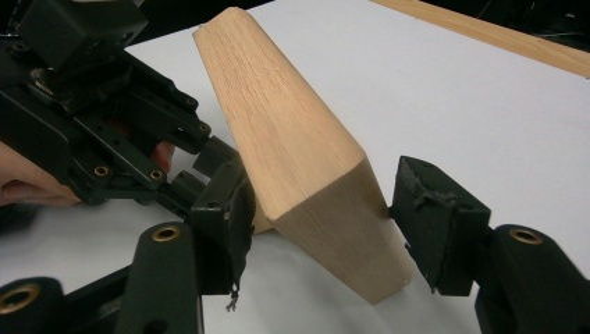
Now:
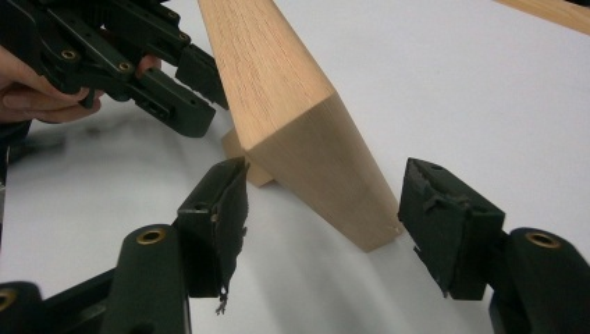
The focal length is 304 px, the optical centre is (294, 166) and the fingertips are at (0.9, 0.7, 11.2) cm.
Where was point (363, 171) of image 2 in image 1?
[383, 228]
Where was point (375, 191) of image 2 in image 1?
[391, 246]
